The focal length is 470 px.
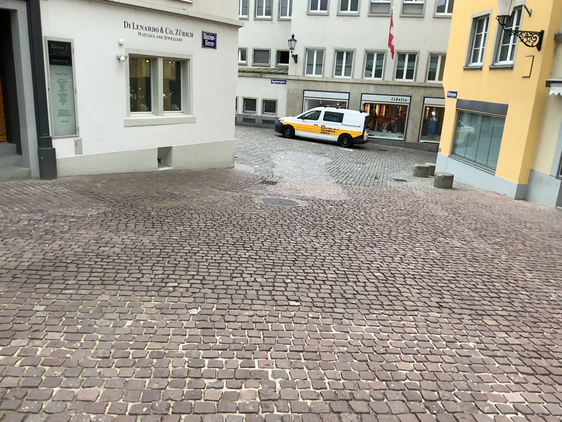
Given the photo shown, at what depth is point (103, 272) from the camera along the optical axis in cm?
422

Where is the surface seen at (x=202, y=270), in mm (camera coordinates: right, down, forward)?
(-719, 571, 4508)

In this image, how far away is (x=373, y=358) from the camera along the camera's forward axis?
3070 mm

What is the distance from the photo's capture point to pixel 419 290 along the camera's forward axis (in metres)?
4.55

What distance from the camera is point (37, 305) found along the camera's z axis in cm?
344

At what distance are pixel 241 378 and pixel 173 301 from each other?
1213 millimetres

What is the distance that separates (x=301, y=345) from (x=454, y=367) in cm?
101

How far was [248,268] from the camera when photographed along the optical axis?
4699 millimetres

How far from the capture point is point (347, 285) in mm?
4461

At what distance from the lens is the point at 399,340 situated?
3.37 meters

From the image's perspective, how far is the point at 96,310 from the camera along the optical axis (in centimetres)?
344

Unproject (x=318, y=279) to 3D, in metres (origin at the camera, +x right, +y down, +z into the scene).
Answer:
(0.41, 0.66, 4.57)

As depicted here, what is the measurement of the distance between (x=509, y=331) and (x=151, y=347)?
2.77 metres

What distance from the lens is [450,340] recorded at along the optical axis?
3441 millimetres

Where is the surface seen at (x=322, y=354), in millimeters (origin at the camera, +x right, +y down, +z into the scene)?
(306, 940, 3076)

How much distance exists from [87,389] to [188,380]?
1.75ft

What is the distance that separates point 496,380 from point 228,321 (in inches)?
72.3
